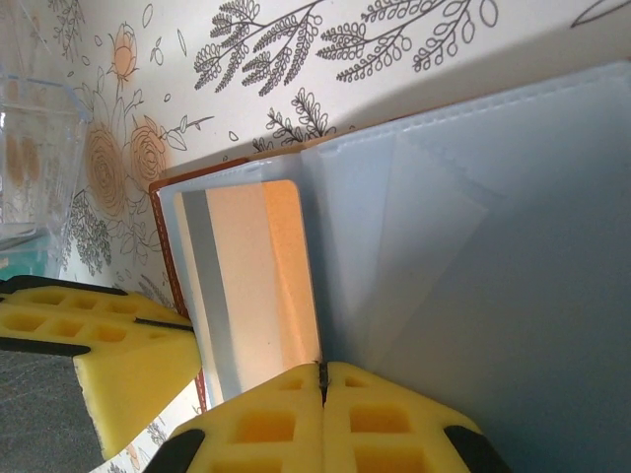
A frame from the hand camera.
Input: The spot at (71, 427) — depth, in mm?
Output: 107 mm
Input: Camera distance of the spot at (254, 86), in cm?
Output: 10.2 cm
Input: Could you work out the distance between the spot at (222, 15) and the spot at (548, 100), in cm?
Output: 8.7 cm
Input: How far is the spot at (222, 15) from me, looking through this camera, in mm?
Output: 104 mm
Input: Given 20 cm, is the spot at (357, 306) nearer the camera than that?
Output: yes
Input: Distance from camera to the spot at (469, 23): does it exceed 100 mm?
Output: no
